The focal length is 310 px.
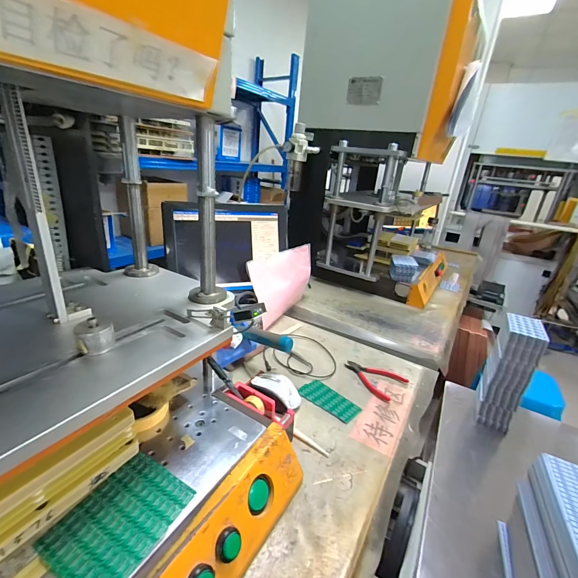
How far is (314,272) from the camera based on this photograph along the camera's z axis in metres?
1.288

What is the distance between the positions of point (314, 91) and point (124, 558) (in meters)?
1.287

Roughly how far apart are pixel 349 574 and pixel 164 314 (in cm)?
41.1

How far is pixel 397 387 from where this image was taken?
2.373ft

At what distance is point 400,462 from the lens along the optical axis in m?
0.546

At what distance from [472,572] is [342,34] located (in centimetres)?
139.6

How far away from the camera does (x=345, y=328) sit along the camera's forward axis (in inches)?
39.23

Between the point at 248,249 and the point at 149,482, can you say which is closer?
the point at 149,482

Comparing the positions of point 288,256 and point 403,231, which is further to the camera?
point 403,231

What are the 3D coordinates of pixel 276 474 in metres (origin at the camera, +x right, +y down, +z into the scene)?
(-0.018, 0.261, 0.437)

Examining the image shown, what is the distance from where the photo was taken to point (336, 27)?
3.316ft

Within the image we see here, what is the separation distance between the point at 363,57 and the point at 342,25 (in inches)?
4.83

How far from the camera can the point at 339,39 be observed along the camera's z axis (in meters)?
1.020

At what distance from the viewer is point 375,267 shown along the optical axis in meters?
1.313

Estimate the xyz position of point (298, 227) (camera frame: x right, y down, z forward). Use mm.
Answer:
(39, -257, 1303)

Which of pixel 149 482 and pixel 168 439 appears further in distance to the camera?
pixel 168 439

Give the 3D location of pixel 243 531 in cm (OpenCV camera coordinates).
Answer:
(-5.6, 29.9, 38.2)

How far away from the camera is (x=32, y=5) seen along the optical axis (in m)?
0.192

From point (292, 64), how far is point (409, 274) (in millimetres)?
2078

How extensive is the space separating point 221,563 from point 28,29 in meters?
0.499

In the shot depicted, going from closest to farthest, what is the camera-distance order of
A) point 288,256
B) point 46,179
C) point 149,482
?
point 149,482, point 46,179, point 288,256

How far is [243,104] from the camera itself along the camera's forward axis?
8.272 ft

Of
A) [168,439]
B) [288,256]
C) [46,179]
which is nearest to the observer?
[168,439]
